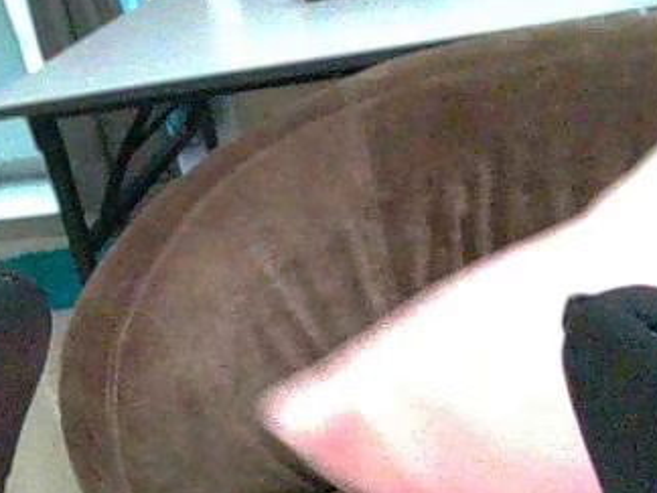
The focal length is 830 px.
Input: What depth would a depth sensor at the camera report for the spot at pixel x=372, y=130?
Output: 74.5 cm
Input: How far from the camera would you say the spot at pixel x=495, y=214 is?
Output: 70.4 cm
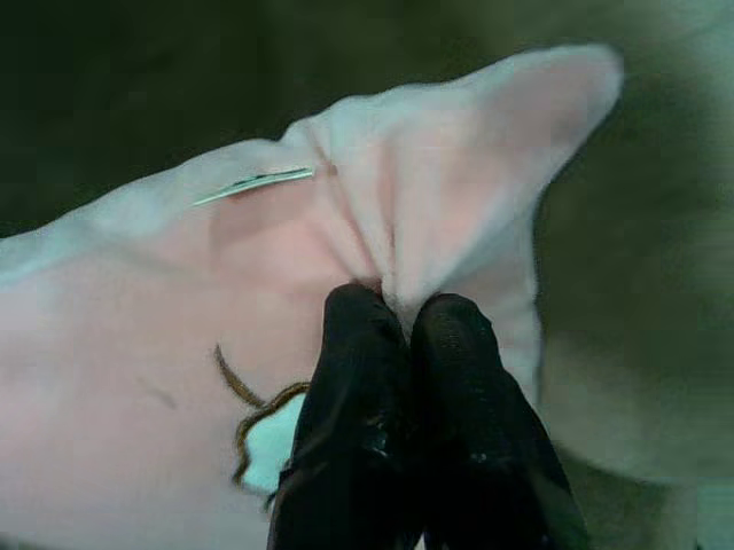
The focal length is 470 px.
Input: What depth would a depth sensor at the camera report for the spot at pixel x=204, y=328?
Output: 10.9 cm
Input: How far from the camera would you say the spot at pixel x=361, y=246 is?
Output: 10.1 cm
